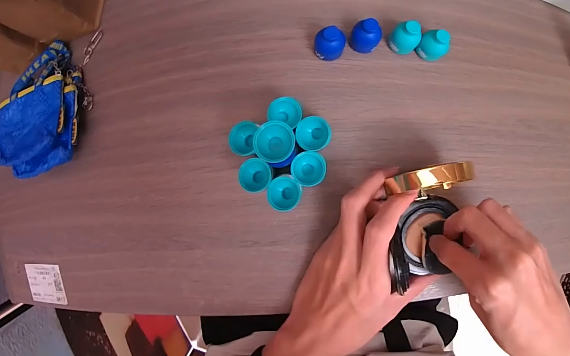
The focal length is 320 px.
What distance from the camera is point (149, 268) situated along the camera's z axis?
294mm

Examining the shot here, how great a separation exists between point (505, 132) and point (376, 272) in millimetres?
202

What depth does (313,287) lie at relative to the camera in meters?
0.26

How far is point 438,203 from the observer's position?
25.7 centimetres

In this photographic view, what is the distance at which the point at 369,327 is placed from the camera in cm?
23.7

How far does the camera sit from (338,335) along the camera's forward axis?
0.771 feet

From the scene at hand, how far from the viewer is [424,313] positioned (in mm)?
385

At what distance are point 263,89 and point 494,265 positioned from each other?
0.23 metres

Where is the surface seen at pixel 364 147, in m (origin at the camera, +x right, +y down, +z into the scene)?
(0.068, -0.027, 0.276)

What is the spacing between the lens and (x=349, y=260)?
22.6 centimetres

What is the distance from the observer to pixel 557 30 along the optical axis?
0.822ft

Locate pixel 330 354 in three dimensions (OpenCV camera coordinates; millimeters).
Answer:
(32, 148, 240)

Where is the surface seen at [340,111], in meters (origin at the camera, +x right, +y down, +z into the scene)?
(0.047, -0.059, 0.279)

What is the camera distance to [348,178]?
0.28 metres
